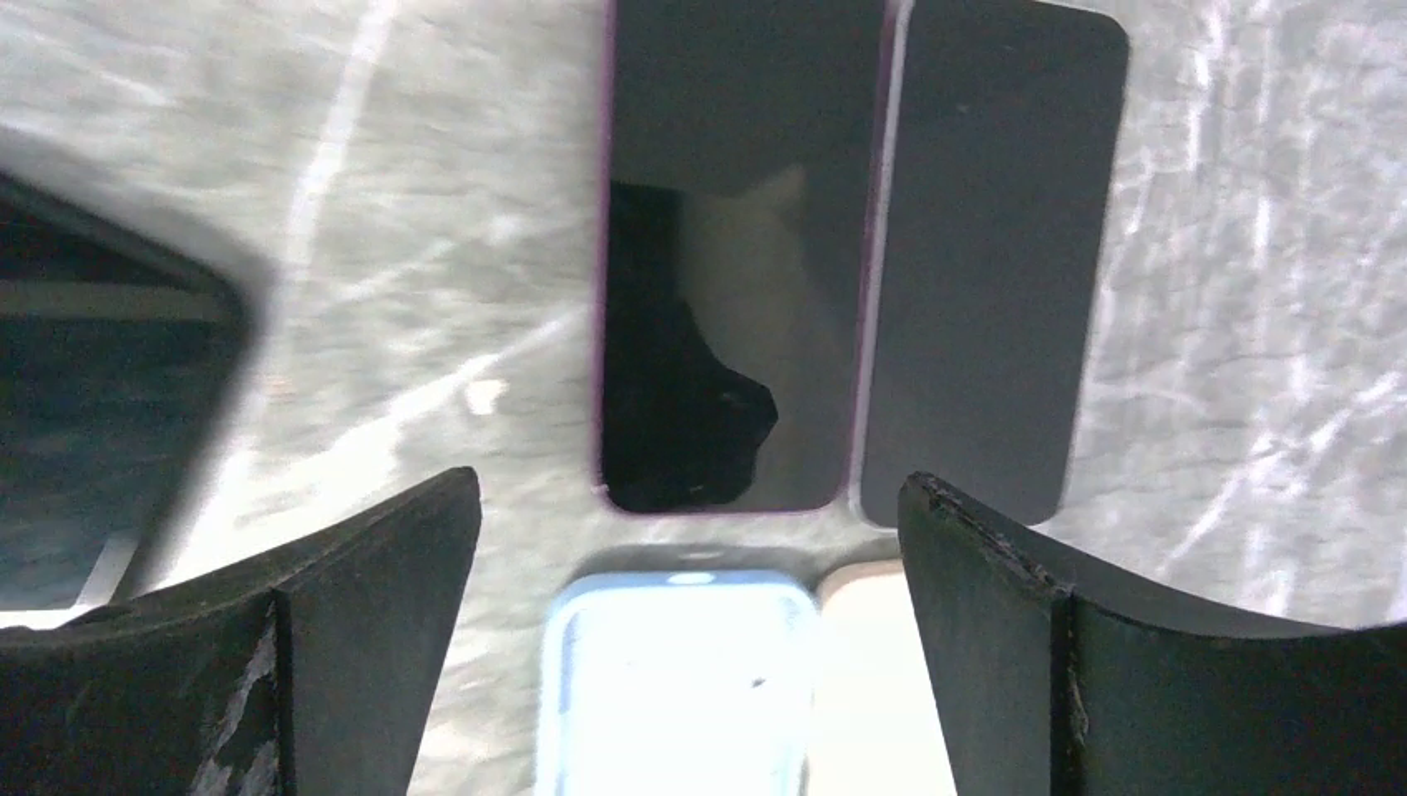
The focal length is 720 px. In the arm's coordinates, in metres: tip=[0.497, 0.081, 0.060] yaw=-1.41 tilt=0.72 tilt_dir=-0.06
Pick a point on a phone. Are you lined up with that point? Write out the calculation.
Phone: at (676, 647)
Spot straight below the gripper: (667, 441)
Error right in the image ≈ 0.002 m
Error up in the image ≈ -0.061 m
Image right, in the arm's axes = (cos(yaw), sin(yaw)) = (cos(-1.41), sin(-1.41)) = (0.160, -0.987)
Image up, in the arm's axes = (-sin(yaw), cos(yaw)) = (0.987, 0.160)
Move = error right * image right + error up * image up = 0.002 * (0.160, -0.987) + (-0.061) * (0.987, 0.160) = (-0.060, -0.012) m
New position = tip + move = (0.497, 0.081) + (-0.060, -0.012) = (0.437, 0.069) m
Distance to move = sqrt((-0.060)^2 + (-0.012)^2) = 0.061 m
Lined up (within 0.02 m)? 0.061 >= 0.02, so no
